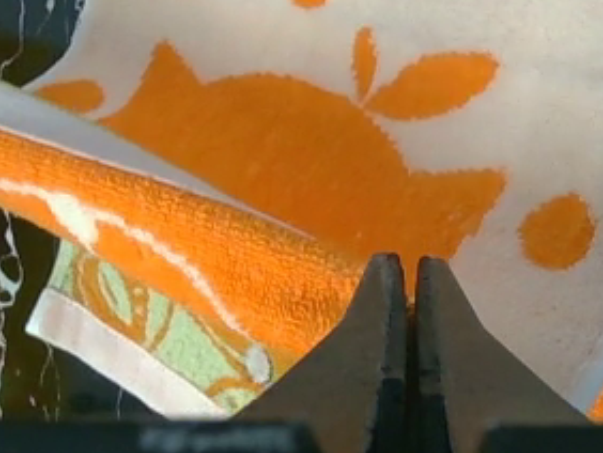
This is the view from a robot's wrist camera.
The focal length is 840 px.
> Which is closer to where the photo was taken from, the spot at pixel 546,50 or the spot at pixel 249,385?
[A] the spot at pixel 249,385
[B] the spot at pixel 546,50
B
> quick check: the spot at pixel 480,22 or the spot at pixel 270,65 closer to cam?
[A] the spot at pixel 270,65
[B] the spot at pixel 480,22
B
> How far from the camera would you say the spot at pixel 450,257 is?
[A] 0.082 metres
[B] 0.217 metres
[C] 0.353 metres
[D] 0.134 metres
B
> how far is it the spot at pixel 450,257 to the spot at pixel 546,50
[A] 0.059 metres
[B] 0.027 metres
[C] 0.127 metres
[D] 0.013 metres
A
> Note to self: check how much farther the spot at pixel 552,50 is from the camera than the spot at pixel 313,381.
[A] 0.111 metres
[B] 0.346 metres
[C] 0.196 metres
A
